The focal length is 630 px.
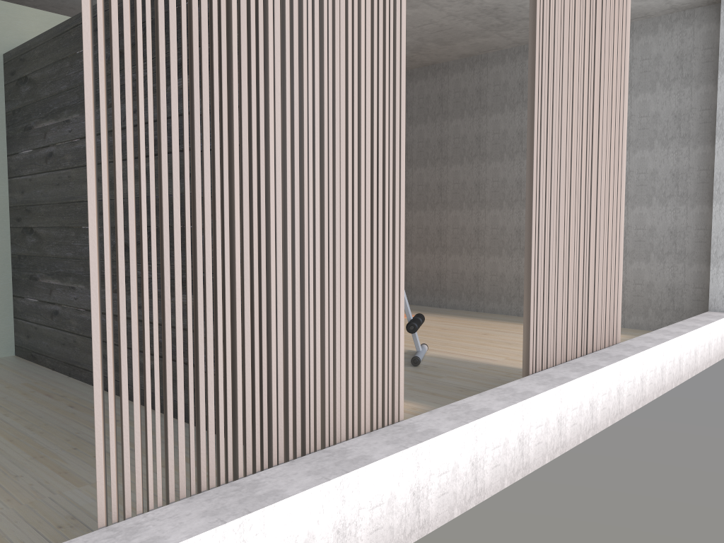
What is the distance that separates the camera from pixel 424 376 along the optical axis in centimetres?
393

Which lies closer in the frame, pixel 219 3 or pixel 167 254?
pixel 167 254

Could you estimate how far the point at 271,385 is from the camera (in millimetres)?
1792

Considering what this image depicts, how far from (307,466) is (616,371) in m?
1.99

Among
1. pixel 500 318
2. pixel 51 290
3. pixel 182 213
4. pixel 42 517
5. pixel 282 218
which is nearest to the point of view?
pixel 282 218

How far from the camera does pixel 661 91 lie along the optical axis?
18.0 feet

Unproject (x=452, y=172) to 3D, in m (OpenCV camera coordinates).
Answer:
(1.02, -1.10, 7.01)

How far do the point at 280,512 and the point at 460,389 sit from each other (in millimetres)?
2212

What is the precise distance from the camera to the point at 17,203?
438 centimetres

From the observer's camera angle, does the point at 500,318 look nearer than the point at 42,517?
No

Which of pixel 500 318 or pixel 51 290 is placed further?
pixel 500 318

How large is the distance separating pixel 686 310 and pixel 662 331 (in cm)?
165

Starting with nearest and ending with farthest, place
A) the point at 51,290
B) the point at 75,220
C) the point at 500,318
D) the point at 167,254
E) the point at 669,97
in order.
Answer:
the point at 167,254
the point at 75,220
the point at 51,290
the point at 669,97
the point at 500,318

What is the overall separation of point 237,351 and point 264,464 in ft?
1.16

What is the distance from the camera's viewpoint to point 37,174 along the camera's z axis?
13.5ft

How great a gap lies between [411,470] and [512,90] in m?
5.33

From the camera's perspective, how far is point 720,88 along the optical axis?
16.0 ft

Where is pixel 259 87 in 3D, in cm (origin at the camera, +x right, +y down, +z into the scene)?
(-28, -50, 170)

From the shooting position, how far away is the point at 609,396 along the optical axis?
310cm

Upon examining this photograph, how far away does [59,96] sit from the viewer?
3.80 m

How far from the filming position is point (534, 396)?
2.51 metres

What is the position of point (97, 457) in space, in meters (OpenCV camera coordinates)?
(-0.60, 0.42, 1.42)

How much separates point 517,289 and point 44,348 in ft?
14.5
